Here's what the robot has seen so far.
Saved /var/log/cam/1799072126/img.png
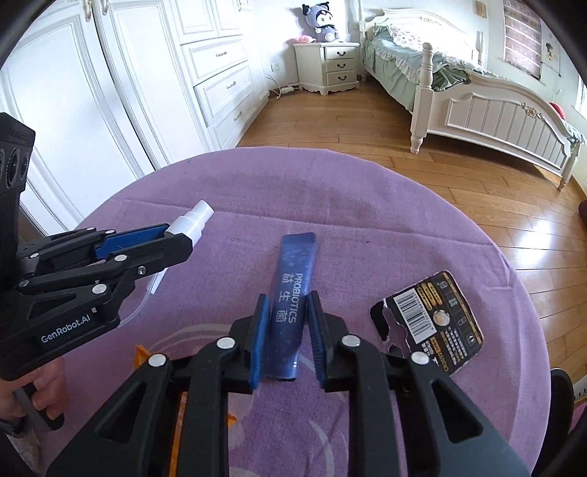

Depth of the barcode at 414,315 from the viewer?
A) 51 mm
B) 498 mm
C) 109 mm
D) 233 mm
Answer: C)
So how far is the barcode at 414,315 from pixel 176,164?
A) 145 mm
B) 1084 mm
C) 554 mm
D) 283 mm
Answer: D)
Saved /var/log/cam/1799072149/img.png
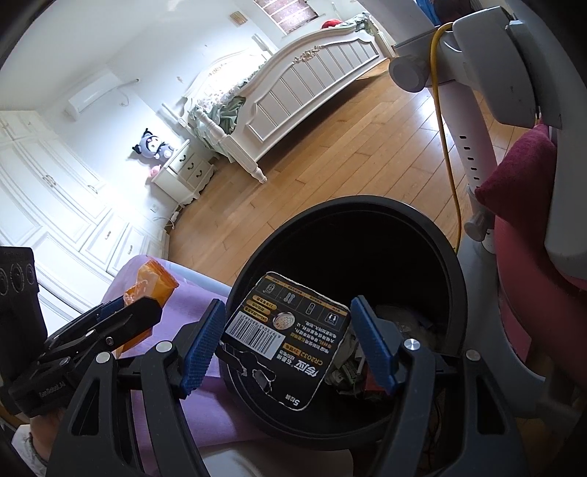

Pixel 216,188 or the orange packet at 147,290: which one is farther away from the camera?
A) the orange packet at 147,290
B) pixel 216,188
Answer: B)
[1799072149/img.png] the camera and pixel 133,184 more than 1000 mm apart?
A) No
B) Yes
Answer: B)
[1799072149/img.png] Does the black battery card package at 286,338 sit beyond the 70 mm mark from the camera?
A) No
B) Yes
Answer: B)
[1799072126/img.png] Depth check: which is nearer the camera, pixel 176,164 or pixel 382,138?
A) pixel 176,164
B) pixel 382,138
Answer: A)
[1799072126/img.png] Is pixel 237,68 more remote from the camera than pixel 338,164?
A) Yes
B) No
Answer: A)
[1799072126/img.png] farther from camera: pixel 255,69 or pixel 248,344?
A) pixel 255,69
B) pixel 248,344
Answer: A)
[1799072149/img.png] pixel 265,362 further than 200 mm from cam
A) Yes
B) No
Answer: B)
